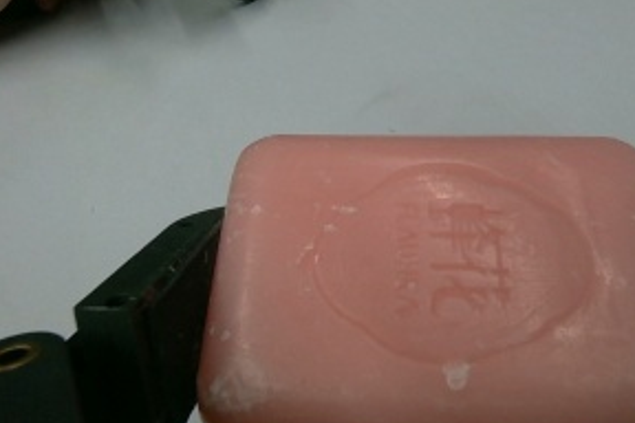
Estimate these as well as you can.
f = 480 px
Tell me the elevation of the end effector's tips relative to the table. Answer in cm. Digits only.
4.2
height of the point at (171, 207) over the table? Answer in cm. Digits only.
0.0
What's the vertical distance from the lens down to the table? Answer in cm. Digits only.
14.2
